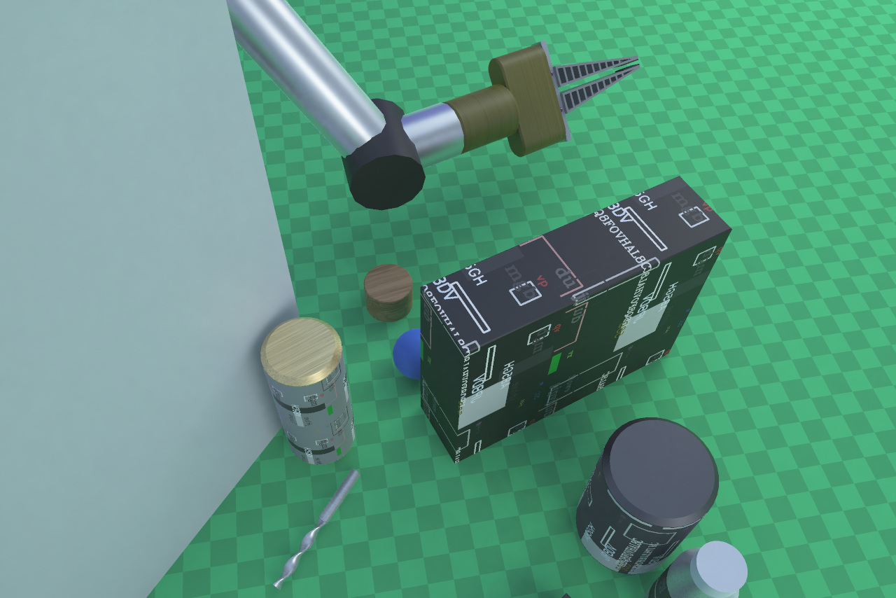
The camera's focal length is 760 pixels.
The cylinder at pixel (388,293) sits 65.2 cm from the camera.
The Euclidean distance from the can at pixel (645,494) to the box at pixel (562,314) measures 12.2 cm.
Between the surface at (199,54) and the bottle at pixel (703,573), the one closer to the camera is the surface at (199,54).
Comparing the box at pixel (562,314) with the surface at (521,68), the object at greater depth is the surface at (521,68).
